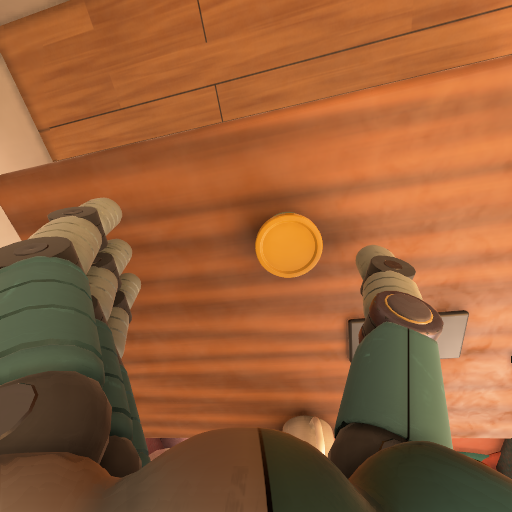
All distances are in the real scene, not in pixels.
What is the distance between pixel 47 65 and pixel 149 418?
1.437m

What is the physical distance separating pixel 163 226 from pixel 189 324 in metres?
0.148

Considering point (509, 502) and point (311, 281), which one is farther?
point (311, 281)

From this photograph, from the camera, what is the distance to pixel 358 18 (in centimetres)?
79.3

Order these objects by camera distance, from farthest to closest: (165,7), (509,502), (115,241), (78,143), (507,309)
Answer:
1. (78,143)
2. (165,7)
3. (507,309)
4. (115,241)
5. (509,502)

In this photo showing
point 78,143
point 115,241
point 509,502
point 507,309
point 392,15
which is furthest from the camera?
point 78,143

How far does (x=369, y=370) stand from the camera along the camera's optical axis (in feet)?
0.306

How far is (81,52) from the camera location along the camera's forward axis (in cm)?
91.2

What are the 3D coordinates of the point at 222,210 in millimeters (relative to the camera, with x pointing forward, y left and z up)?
(249, 38, 52)

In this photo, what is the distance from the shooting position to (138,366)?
0.363m

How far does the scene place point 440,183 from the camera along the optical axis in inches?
8.55

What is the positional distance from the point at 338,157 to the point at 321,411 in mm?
388

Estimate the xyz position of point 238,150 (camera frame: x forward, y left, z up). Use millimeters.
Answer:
(223, 18, 109)

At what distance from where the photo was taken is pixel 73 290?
0.080 meters

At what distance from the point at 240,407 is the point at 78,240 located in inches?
15.14

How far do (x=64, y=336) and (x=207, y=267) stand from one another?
0.219 metres

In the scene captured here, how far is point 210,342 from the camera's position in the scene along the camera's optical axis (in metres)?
0.328

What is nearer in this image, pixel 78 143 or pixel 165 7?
pixel 165 7

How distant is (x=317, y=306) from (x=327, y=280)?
0.040 m

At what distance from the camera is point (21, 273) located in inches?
3.10

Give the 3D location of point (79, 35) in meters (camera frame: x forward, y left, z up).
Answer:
(0.891, 0.725, 0.906)

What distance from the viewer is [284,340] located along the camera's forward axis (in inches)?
12.30

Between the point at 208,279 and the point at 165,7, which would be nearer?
the point at 208,279
